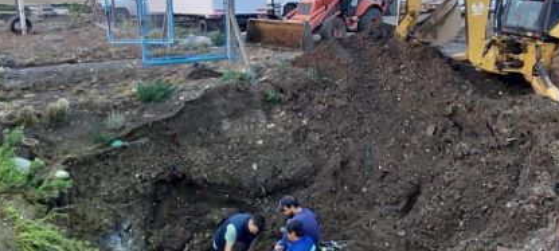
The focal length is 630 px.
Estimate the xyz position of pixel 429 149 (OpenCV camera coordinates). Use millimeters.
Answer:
(1946, 315, 7971)

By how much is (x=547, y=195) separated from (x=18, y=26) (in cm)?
2336

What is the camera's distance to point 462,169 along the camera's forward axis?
7178 millimetres

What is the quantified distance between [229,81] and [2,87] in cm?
518

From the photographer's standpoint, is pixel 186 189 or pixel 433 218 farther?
pixel 186 189

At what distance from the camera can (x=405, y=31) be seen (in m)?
10.8

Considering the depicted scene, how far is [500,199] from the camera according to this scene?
20.8 ft

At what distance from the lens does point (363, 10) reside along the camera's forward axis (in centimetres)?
1824

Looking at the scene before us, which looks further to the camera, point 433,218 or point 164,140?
point 164,140

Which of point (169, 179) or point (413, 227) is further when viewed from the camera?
point (169, 179)

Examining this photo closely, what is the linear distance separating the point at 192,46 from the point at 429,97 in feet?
32.1

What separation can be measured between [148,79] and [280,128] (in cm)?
524

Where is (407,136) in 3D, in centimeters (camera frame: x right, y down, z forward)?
(175, 15, 837)

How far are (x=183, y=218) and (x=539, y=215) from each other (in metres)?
3.92

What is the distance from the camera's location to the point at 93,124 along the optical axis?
906cm

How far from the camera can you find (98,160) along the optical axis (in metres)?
7.83

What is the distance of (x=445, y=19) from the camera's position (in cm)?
1112

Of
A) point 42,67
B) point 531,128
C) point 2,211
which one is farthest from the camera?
point 42,67

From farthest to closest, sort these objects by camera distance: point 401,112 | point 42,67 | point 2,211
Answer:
point 42,67 > point 401,112 > point 2,211

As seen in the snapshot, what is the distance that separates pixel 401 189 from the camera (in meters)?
7.41

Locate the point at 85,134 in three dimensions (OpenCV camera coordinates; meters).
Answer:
(-2.52, 0.12, 8.69)

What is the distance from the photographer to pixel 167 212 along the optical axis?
7.42 metres

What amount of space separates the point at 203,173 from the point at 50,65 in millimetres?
10331
